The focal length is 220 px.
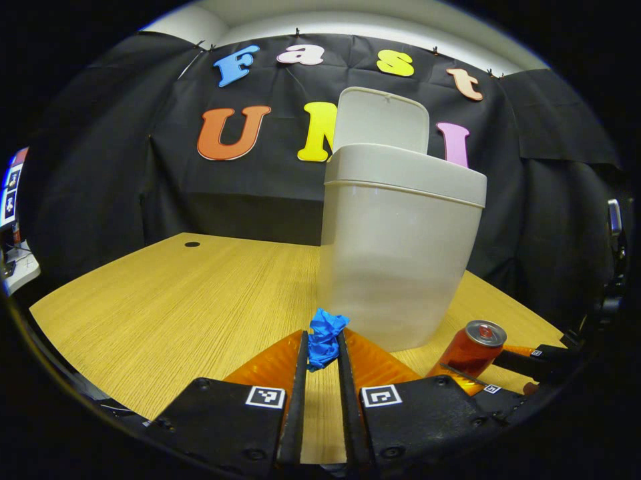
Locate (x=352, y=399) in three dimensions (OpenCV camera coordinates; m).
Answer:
(0.012, 0.072, 0.061)

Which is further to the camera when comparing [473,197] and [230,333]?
[230,333]

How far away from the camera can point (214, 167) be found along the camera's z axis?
0.67 meters

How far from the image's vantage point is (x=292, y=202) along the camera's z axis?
69.4 centimetres

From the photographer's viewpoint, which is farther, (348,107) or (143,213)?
(143,213)

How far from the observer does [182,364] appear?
173 millimetres

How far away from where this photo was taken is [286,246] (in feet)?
2.29

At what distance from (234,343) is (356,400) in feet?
0.78

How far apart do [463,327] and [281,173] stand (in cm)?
70.7

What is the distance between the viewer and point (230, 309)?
0.32 meters

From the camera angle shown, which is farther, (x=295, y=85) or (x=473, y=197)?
(x=295, y=85)

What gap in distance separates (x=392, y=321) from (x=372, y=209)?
15.7 cm

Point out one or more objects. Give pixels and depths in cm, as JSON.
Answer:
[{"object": "paper", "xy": [324, 339], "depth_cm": 13.1}, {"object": "bin", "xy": [396, 247], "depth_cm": 19.7}, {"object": "desk", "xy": [179, 300], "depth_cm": 30.3}]

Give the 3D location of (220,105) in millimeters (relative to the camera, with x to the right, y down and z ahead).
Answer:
(-413, -630, 636)

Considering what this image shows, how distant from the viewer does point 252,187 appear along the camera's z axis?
2.257 ft

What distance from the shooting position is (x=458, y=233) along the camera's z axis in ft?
0.64

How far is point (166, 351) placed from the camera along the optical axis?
182mm

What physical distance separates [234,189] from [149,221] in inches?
16.66
